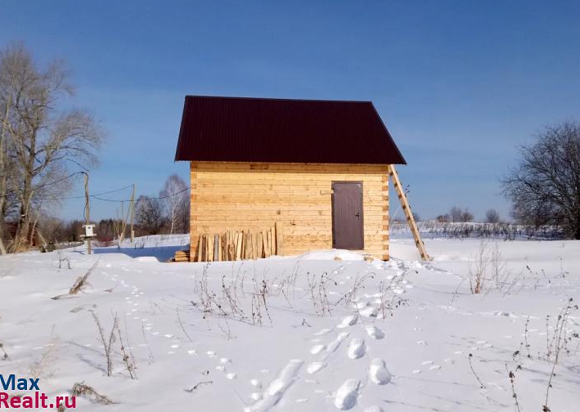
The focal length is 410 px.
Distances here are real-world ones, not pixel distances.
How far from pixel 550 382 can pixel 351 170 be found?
1140 centimetres

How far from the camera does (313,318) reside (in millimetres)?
5604

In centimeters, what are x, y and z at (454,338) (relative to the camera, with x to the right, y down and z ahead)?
(181, 146, 457)

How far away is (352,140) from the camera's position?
15317 mm

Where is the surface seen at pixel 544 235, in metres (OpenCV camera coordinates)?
(17.12, 1.95, 27.85)

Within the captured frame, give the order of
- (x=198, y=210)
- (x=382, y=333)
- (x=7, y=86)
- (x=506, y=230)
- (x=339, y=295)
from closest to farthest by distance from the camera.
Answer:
(x=382, y=333) → (x=339, y=295) → (x=198, y=210) → (x=7, y=86) → (x=506, y=230)

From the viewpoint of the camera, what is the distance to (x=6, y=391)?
11.4ft

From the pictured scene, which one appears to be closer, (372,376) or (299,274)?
(372,376)

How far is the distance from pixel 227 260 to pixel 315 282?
17.8ft

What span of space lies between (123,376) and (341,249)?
10.9 metres

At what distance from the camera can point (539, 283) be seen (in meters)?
8.84

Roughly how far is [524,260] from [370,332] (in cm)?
1175

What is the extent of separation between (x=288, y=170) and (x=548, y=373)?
11.2 meters

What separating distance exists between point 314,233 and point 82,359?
10404 millimetres

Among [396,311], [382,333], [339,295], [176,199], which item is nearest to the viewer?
[382,333]

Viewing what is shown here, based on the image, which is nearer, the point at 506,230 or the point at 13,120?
the point at 13,120

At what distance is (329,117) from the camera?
16845 millimetres

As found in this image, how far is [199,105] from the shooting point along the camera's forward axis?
16.5 metres

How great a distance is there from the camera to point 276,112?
55.4ft

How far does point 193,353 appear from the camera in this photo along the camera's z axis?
425cm

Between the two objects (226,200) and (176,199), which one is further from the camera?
(176,199)

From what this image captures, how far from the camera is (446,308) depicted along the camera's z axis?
6200mm

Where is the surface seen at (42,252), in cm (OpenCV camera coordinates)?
(-1372, 255, 2295)
